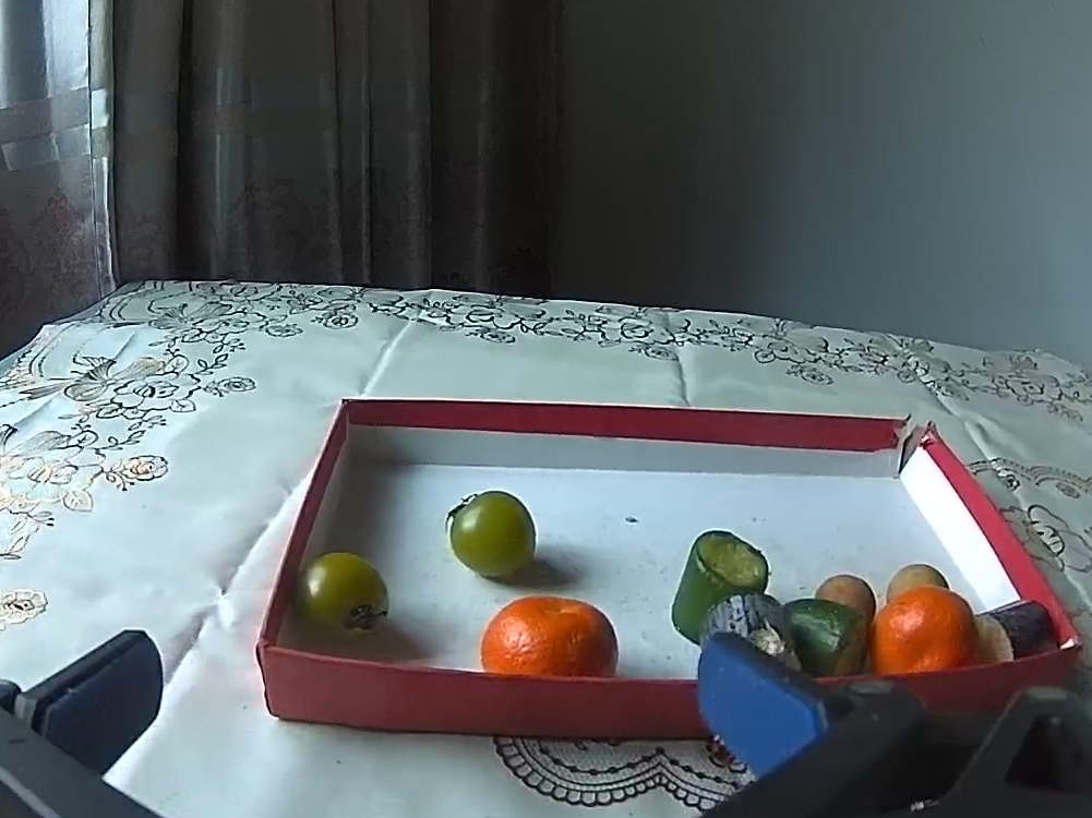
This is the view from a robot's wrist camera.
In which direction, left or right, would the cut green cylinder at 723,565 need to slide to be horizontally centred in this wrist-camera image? left
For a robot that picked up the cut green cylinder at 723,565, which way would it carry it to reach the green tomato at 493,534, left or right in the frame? left
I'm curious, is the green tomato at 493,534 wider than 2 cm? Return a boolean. true
